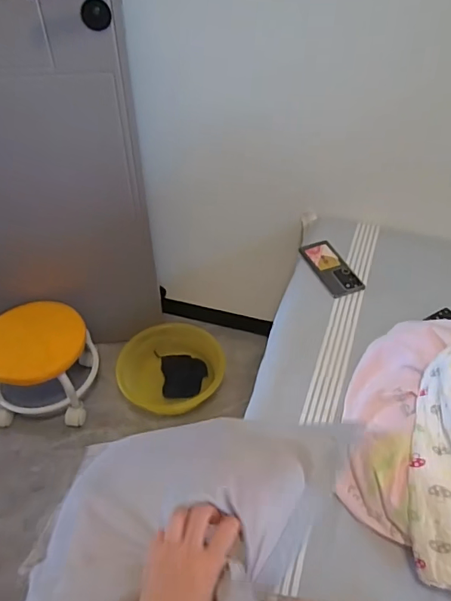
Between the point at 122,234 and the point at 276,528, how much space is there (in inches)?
36.08

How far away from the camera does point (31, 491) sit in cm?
113.8

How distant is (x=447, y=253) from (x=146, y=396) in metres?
0.845

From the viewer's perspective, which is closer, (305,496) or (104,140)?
(305,496)

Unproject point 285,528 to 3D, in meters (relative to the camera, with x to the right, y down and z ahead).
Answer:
(0.065, 0.249, 0.512)

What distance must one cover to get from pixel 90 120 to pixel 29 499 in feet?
3.013

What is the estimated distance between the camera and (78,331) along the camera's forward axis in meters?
1.196

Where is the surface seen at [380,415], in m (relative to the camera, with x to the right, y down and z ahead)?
(0.233, 0.172, 0.703)

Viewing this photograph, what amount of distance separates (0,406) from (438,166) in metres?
1.314

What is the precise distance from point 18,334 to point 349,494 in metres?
0.890

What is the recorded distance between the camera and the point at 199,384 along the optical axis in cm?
131.6

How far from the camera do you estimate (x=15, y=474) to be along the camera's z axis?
1164mm

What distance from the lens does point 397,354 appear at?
2.582 feet

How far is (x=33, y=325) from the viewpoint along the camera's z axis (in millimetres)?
1183

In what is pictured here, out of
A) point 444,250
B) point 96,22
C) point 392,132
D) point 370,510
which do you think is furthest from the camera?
point 392,132

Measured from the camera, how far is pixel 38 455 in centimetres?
119.2

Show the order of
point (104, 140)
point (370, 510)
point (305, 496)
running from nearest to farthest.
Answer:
1. point (305, 496)
2. point (370, 510)
3. point (104, 140)

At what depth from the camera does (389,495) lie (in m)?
0.611

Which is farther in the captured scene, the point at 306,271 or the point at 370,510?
the point at 306,271

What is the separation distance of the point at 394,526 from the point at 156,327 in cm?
90.3

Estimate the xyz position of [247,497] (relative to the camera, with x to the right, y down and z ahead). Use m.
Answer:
(0.023, 0.209, 0.498)

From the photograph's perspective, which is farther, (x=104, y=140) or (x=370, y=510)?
(x=104, y=140)

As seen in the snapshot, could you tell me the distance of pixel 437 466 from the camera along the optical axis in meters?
0.597
